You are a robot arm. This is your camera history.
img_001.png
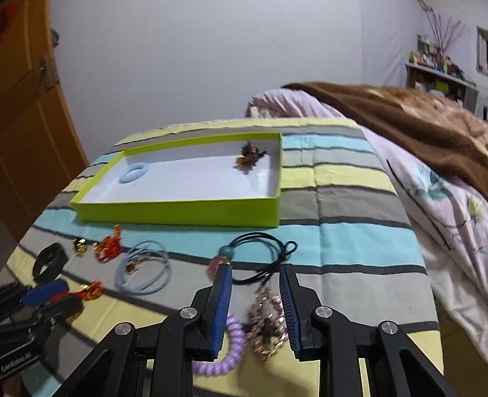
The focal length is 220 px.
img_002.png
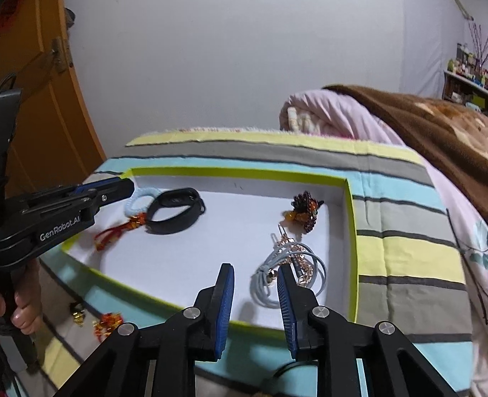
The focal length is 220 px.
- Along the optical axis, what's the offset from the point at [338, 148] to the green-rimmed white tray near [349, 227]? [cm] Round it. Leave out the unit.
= -14
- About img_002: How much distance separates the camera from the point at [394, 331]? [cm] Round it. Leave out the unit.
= 5
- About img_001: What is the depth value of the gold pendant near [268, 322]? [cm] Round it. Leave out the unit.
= 13
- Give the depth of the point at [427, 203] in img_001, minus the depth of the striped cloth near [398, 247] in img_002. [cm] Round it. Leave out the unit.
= 10
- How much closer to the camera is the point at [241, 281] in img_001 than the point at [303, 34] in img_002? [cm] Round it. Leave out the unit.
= 82
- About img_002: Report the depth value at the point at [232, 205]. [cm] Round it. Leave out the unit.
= 24
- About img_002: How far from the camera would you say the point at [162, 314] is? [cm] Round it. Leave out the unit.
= 15
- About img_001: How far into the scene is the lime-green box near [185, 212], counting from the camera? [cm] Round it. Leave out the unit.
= 20
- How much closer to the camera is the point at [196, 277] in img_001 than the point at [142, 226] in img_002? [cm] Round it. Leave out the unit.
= 6
